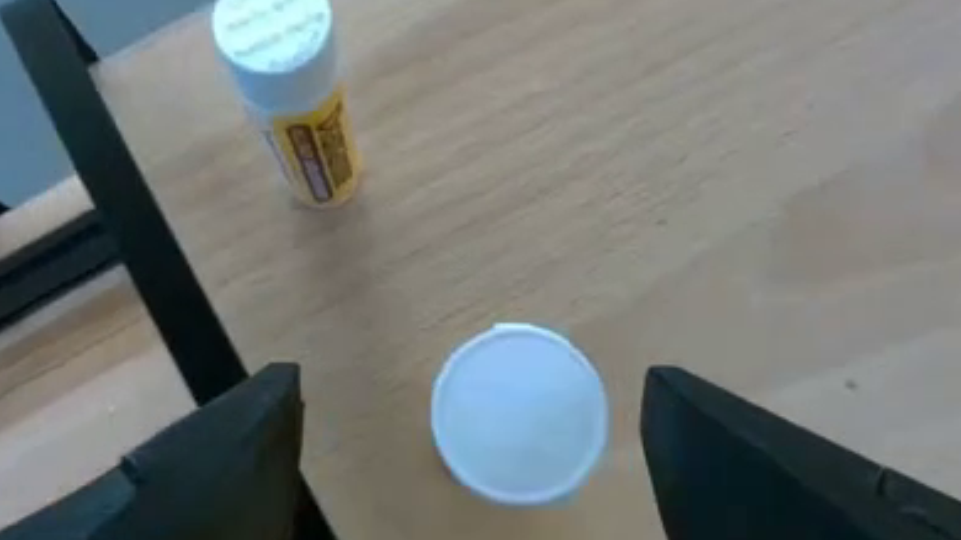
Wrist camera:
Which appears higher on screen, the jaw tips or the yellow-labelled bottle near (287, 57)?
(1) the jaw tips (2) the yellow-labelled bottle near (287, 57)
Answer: (2)
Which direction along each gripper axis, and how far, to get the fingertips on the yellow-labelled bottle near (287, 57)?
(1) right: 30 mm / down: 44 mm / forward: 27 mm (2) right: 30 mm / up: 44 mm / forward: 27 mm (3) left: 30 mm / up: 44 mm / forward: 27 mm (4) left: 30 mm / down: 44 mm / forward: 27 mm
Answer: (3)
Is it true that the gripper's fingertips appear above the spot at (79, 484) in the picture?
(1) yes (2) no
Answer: (1)
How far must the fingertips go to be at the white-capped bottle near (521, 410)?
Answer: 10 mm
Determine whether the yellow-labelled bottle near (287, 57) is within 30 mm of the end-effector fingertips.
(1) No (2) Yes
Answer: (1)
